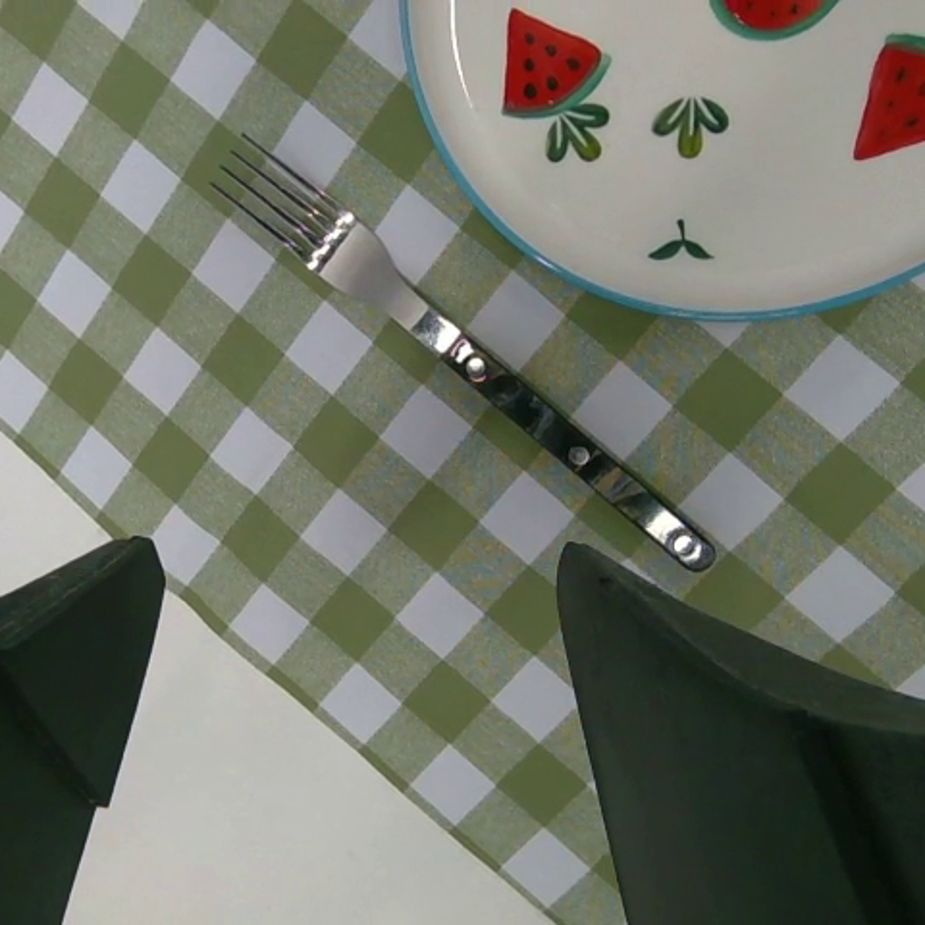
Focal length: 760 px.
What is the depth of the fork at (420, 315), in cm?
26.8
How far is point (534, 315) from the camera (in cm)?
26.0
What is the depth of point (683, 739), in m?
0.085
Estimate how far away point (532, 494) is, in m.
0.270
